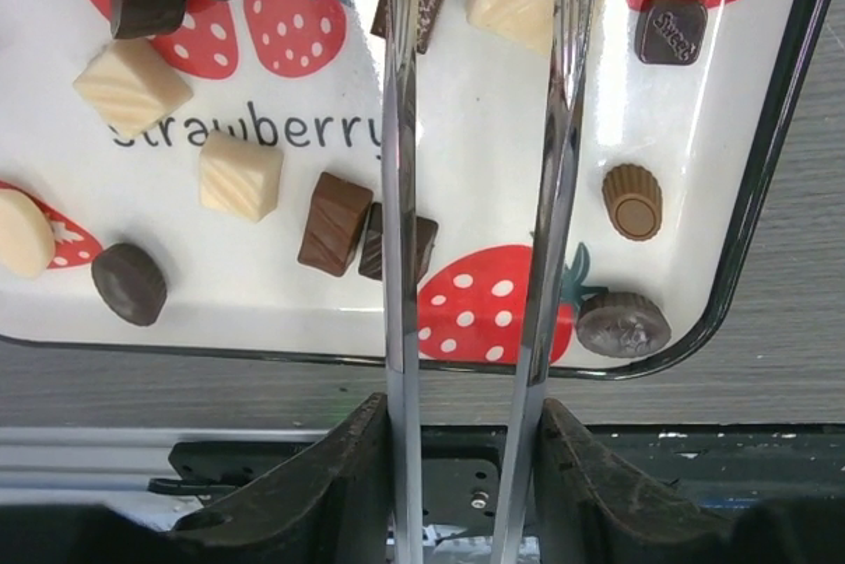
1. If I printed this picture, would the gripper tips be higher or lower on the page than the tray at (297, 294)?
lower
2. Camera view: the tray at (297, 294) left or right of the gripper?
left
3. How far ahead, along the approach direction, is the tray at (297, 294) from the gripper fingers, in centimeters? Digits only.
10.3
